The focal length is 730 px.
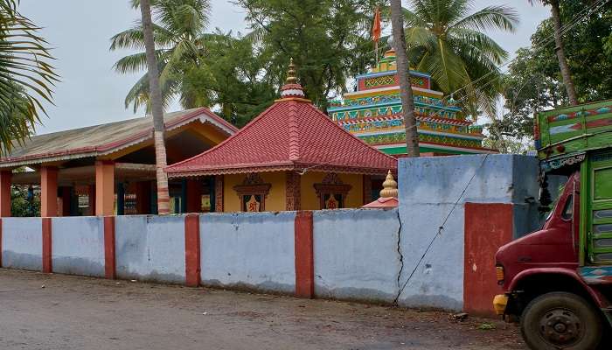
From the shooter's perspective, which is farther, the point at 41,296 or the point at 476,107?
the point at 476,107

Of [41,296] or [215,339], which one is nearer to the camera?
[215,339]

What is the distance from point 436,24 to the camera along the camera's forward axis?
104 ft

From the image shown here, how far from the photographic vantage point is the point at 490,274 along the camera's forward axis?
10.7 meters

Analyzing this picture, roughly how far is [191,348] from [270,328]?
175 cm

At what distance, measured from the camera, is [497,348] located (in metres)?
8.72

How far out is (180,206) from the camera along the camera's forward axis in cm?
2636

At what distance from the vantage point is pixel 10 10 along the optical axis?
8.64 meters

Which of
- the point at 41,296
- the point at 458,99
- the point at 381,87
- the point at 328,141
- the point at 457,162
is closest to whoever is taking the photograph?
the point at 457,162

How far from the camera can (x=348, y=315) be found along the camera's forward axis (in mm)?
11359

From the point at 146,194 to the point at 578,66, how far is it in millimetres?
16218

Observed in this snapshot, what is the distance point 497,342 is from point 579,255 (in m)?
1.74

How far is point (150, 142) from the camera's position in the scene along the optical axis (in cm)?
2162

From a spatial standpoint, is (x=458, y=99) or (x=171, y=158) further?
(x=458, y=99)

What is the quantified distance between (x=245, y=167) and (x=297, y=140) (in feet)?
4.93

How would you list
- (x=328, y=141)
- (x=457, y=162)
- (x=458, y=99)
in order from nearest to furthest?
1. (x=457, y=162)
2. (x=328, y=141)
3. (x=458, y=99)

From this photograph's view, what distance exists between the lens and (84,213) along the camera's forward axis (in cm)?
3494

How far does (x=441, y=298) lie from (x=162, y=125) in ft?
31.7

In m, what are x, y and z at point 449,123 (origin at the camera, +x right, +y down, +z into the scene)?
(4.61, -1.64, 23.31)

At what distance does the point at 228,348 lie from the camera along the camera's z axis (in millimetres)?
8773

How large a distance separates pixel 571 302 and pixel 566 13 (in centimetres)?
1301

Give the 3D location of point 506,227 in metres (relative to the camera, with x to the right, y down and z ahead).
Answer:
(2.90, 0.76, 10.52)

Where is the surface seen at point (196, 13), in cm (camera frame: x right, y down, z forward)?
(-550, -809, 3650)
